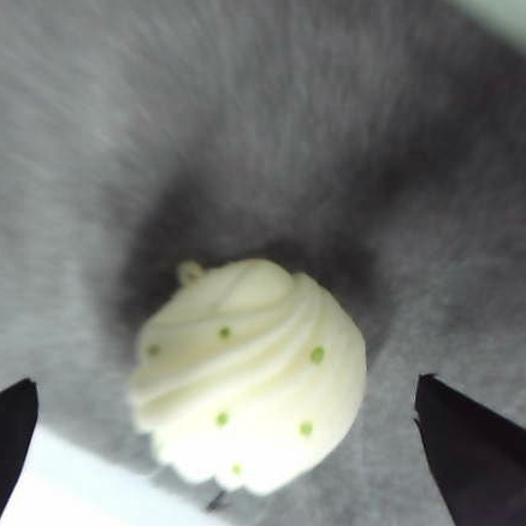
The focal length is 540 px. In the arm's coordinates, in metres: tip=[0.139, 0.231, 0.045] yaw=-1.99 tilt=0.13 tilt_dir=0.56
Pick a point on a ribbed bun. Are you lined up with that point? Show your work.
Ribbed bun: at (247, 373)
Going straight down, the gripper lands at: (230, 395)
Offset right in the picture ~ 0.003 m
Offset up in the picture ~ 0.007 m
Picture right, in the arm's axes = (cos(yaw), sin(yaw)) = (cos(-1.99), sin(-1.99)) = (-0.407, -0.913)
Picture up, in the arm's axes = (-sin(yaw), cos(yaw)) = (0.913, -0.407)
Move = offset right * picture right + offset up * picture up = 0.003 * (-0.407, -0.913) + 0.007 * (0.913, -0.407) = (0.005, -0.006) m
Target = tip + move = (0.139, 0.231) + (0.005, -0.006) = (0.144, 0.225) m
Length of the move = sqrt(0.005**2 + (-0.006)**2) = 0.008 m
Lined up (within 0.02 m)? 0.008 < 0.02, so yes
